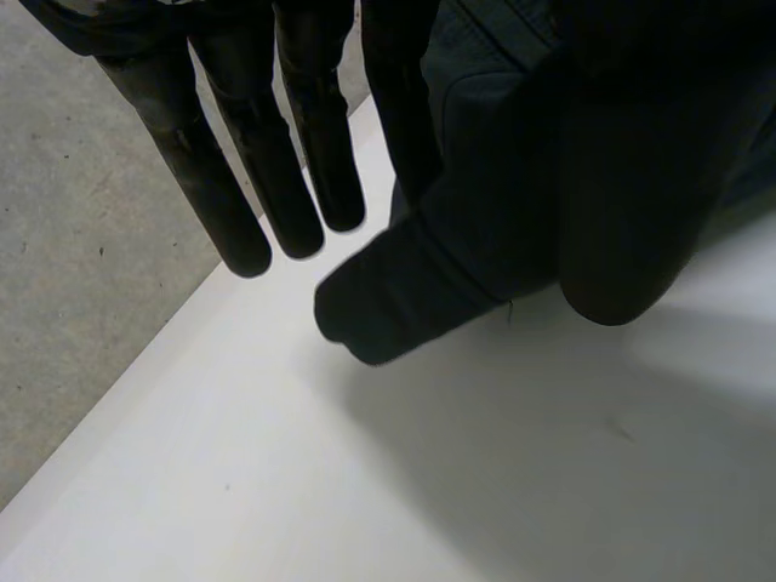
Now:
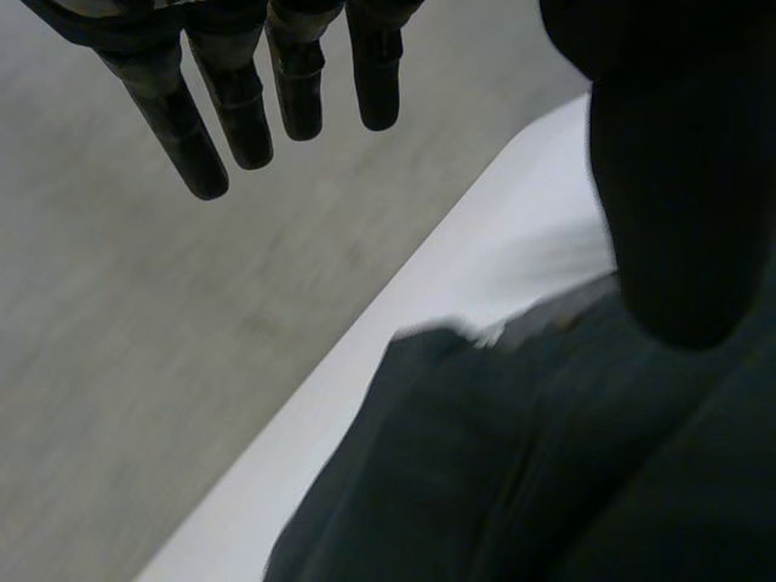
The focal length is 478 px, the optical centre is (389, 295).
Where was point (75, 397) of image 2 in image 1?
[36, 156]
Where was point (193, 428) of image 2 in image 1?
[181, 208]
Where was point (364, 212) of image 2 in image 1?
out of view
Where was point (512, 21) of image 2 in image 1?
out of view
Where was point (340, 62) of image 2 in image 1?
out of view
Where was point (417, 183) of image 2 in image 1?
out of view
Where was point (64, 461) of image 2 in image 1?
[34, 230]
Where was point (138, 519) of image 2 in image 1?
[128, 302]
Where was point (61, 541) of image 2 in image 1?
[44, 317]
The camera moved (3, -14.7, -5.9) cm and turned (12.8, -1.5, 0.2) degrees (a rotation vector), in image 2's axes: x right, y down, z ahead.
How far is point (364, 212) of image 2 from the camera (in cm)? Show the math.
Same point in image 1: out of view, so can't triangulate
Depth by eye ≈ 74.5 cm
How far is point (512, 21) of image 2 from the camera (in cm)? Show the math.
Same point in image 1: out of view, so can't triangulate
Depth by eye ≈ 91.4 cm
